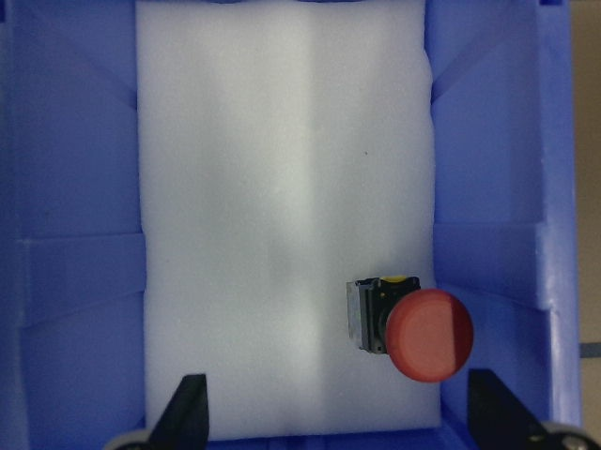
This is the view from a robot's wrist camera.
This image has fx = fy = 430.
what sideways move puts the gripper in line with the red cap @ (428, 327), in inches? Tell me briefly.

Approximately 1.6 inches to the right.

how far in front of the tool tip is the red cap @ (428, 327), along the approach
Give it in inches. Tell me briefly.

1.0 inches forward.

in my own camera frame should I move up or down so I'm pointing straight at the red cap @ (428, 327)
Tell me briefly.

Looks like up.

